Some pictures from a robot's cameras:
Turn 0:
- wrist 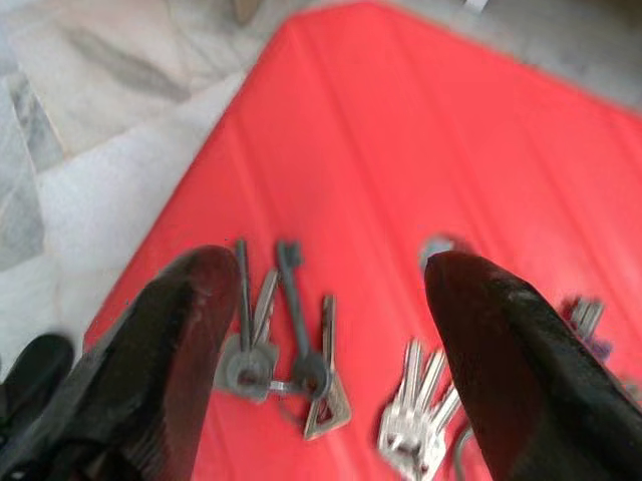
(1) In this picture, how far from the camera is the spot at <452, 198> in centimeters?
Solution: 19.3 cm
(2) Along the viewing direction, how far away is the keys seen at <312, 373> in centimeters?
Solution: 16.4 cm
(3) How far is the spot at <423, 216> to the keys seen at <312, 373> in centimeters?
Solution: 8.7 cm
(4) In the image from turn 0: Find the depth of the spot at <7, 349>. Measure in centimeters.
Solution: 57.1 cm
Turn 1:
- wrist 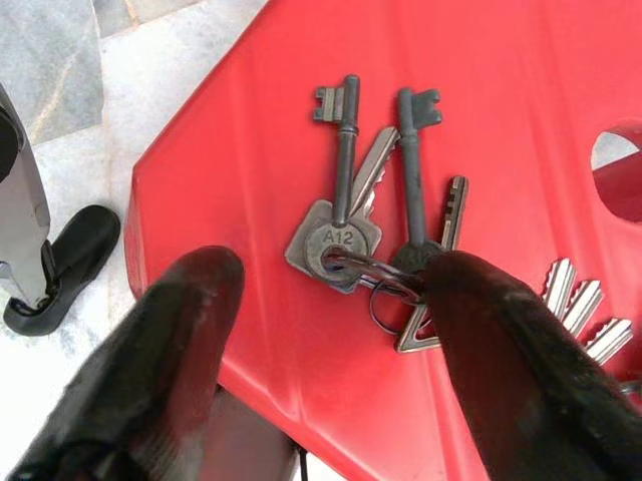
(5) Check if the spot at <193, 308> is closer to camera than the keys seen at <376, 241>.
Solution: yes
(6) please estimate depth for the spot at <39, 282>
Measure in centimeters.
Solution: 46.8 cm
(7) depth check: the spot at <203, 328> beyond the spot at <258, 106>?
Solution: no
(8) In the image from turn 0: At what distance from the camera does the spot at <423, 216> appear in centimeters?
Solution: 18.9 cm
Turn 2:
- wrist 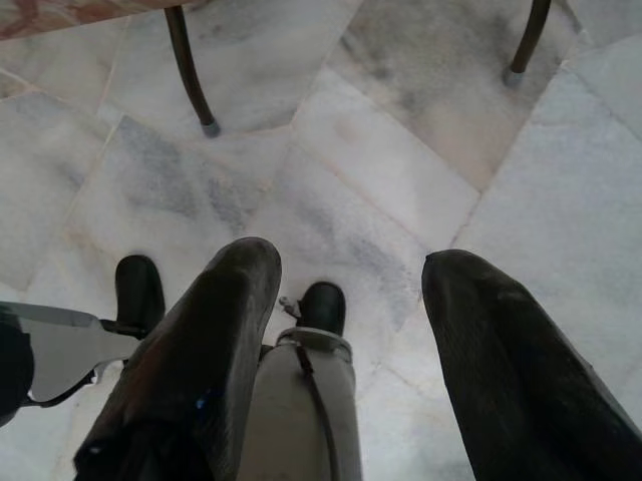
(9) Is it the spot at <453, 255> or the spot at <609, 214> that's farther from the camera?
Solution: the spot at <609, 214>
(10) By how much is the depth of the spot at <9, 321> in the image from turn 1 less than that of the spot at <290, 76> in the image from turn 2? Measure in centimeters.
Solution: 13.1 cm
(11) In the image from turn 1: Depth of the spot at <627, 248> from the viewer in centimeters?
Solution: 13.6 cm
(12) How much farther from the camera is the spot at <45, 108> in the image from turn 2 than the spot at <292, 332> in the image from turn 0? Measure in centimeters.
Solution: 49.1 cm
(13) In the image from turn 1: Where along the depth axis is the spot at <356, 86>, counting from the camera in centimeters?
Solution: 13.2 cm
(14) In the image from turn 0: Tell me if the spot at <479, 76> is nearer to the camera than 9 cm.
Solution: no
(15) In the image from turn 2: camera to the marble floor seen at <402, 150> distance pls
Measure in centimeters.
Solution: 62.9 cm
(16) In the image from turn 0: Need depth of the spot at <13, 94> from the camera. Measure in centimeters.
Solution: 67.6 cm
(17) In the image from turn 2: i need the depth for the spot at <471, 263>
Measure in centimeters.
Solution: 8.6 cm
